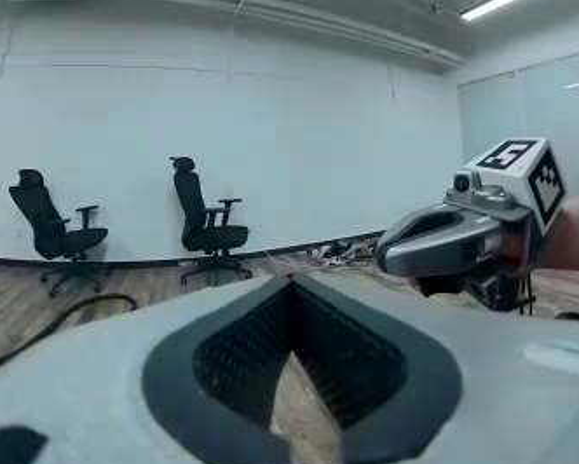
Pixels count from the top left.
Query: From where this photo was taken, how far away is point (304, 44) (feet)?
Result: 8.8 ft
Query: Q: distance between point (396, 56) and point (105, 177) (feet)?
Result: 13.7 ft
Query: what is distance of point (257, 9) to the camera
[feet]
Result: 6.5 ft
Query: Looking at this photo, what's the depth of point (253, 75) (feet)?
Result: 8.4 ft
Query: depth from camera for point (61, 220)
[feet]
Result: 5.9 ft
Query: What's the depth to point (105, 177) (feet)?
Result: 7.5 ft
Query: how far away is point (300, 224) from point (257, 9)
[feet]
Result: 8.0 ft
